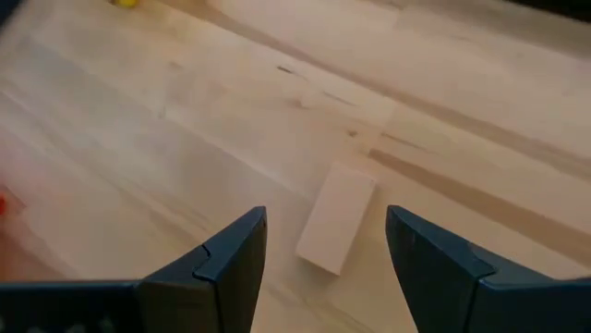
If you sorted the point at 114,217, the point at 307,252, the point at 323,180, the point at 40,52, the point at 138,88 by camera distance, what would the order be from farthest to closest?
the point at 40,52 > the point at 138,88 > the point at 114,217 > the point at 323,180 > the point at 307,252

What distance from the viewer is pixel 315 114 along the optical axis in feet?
0.703

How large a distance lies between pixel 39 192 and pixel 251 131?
0.194m

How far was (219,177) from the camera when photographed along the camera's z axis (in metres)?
0.219

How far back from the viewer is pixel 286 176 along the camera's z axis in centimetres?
20.8

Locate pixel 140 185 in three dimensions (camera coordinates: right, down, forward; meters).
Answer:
(-0.125, 0.014, 0.231)

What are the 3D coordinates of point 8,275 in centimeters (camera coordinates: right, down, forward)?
(-23.4, 8.6, 23.7)

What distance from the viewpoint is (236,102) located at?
231 millimetres

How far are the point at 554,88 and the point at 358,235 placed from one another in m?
0.152

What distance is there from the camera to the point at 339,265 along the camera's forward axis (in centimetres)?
17.3

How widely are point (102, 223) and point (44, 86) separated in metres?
0.157

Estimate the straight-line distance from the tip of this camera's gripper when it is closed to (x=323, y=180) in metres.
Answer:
0.093

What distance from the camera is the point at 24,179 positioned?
0.847 feet

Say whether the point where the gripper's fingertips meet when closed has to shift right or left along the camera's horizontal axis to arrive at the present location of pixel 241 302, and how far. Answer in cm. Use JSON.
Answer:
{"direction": "left", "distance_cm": 2.6}

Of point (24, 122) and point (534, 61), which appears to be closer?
point (534, 61)

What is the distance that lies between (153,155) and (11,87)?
0.189m

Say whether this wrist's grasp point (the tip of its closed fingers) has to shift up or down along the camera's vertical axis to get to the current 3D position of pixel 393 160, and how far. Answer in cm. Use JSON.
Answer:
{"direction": "up", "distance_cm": 2.3}

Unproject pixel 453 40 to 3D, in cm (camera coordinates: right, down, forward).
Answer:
(10.5, -8.8, 20.6)

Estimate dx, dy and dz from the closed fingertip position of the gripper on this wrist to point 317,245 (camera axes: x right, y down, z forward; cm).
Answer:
(-0.1, 2.8, 6.9)

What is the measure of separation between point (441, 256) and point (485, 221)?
0.424 feet

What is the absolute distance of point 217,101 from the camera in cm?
23.5

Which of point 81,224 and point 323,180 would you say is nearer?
point 323,180

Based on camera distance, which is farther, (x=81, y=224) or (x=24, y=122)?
(x=24, y=122)

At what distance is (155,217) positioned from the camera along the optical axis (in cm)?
22.2

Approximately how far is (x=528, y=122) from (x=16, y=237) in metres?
0.390

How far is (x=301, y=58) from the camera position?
228mm

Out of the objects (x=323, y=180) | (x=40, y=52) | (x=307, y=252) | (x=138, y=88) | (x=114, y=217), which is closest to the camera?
(x=307, y=252)
